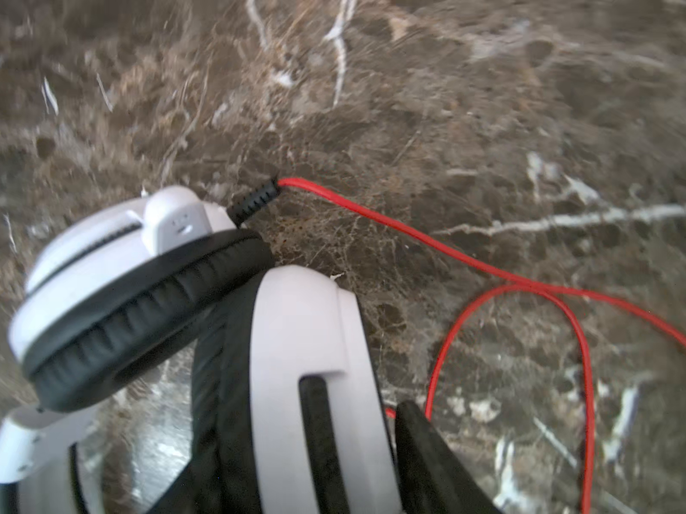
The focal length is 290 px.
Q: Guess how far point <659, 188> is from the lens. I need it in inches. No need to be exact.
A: Roughly 7 inches.
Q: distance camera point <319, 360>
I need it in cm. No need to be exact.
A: Roughly 8 centimetres.
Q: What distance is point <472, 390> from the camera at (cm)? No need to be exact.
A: Roughly 17 centimetres.
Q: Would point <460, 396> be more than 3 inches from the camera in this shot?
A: Yes.
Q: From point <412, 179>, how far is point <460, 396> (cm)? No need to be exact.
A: Roughly 12 centimetres.
